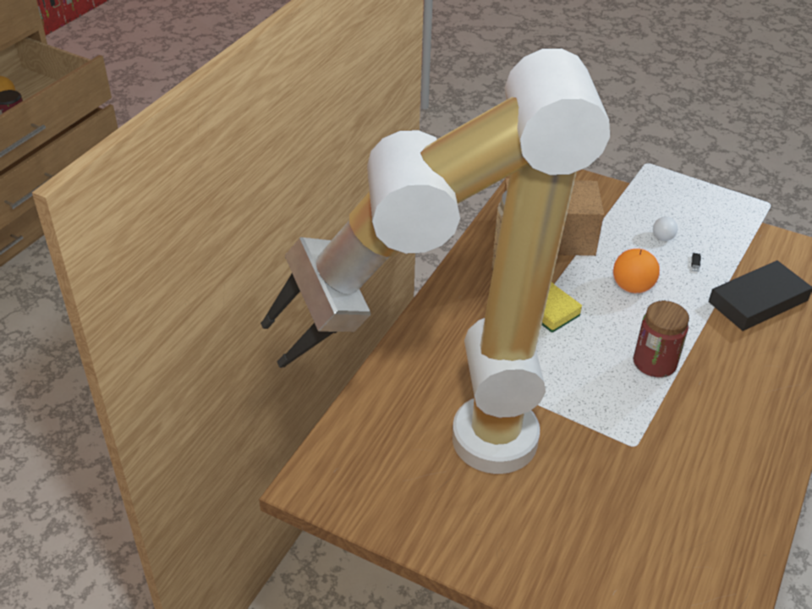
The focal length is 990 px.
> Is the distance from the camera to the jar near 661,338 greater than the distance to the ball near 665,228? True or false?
False
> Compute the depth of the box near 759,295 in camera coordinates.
5.2 feet
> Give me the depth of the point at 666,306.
4.8 feet
